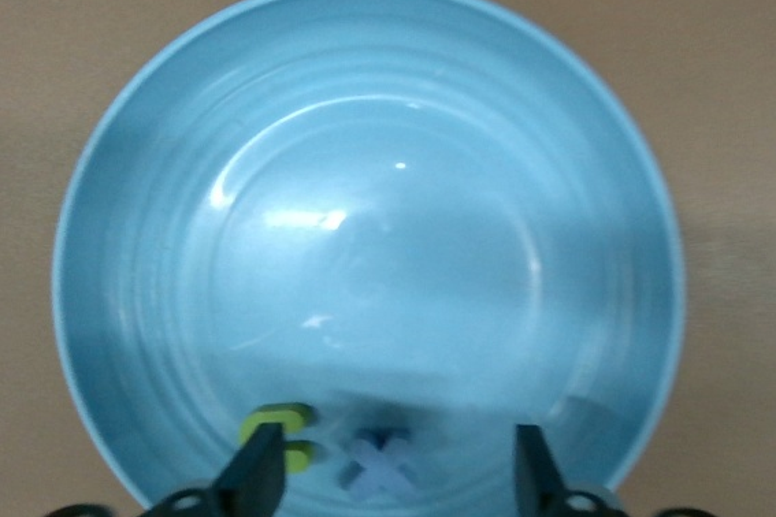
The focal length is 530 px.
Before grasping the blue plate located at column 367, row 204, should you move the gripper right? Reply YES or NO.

NO

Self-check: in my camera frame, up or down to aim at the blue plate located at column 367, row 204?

Up

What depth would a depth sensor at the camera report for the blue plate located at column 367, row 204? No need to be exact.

19 cm

